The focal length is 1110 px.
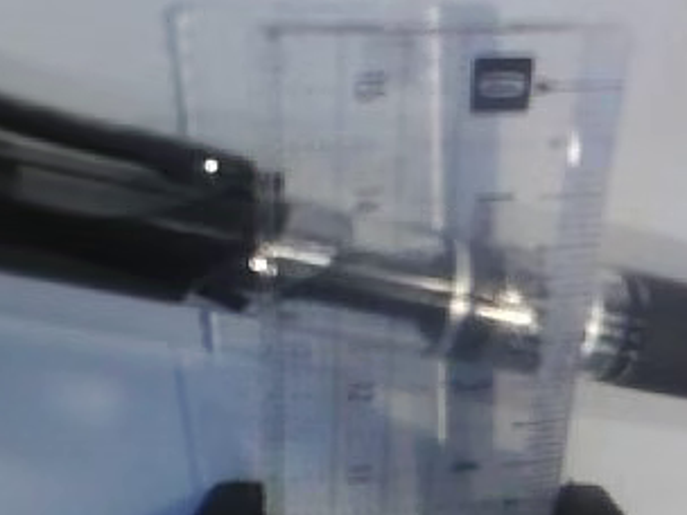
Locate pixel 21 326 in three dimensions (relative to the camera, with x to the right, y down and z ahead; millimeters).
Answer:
(-30, 6, 104)

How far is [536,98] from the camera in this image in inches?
3.93

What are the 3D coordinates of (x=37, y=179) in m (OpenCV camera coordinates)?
(-0.025, -0.006, 0.091)

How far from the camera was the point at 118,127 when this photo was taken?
0.10 meters

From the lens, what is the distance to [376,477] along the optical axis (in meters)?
0.11

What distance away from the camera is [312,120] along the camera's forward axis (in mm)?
95

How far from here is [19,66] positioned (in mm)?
93

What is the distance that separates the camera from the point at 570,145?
10.3 centimetres

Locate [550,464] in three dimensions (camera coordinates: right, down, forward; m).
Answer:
(0.022, 0.022, 0.119)

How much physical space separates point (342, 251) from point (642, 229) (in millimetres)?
32

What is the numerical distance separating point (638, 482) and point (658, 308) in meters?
0.03

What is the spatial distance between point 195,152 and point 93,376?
0.088 ft

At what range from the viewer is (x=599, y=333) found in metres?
0.10

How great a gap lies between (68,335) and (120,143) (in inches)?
0.86

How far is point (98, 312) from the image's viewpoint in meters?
0.10

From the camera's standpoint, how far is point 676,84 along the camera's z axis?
0.338 ft

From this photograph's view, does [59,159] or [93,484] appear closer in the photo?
[59,159]
